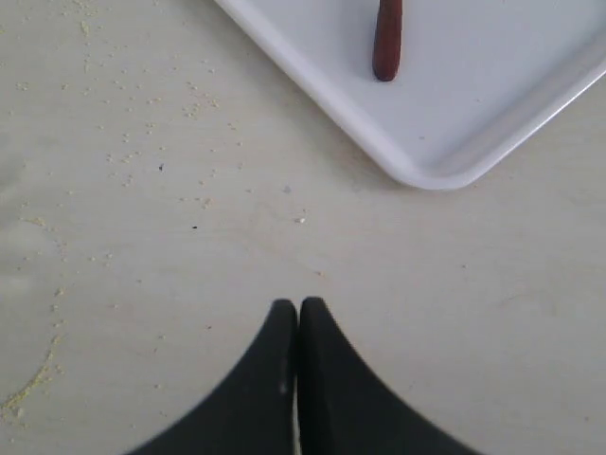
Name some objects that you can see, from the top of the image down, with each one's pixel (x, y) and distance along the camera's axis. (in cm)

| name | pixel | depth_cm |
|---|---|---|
| dark red stick | [387, 45] | 26.3 |
| white plastic tray | [476, 79] | 26.5 |

